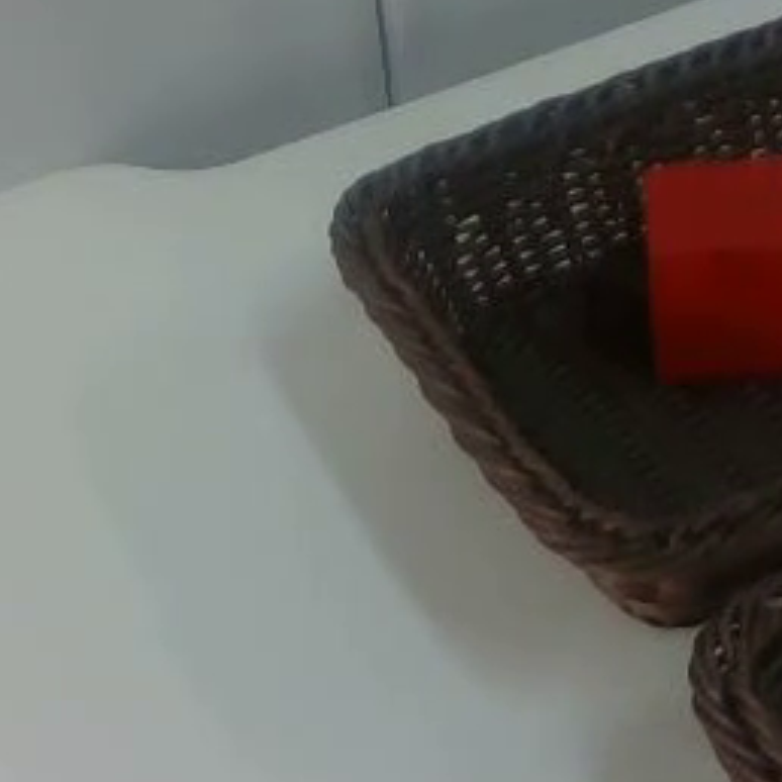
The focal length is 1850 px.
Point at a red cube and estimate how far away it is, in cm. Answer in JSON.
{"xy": [731, 237], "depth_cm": 55.8}
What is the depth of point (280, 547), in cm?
58.6
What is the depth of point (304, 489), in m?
0.602
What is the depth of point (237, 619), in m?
0.567
